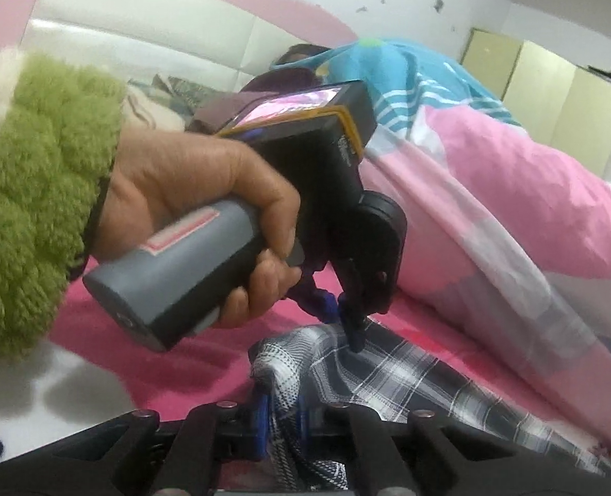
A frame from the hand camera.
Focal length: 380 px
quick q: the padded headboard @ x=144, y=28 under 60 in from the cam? yes
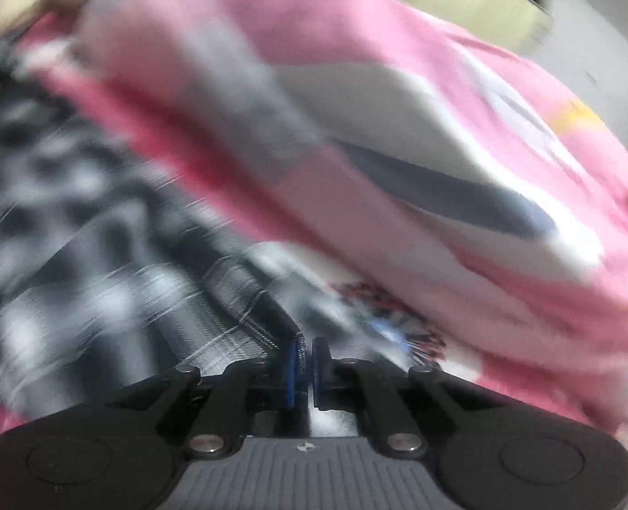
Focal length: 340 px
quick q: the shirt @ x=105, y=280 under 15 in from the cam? yes
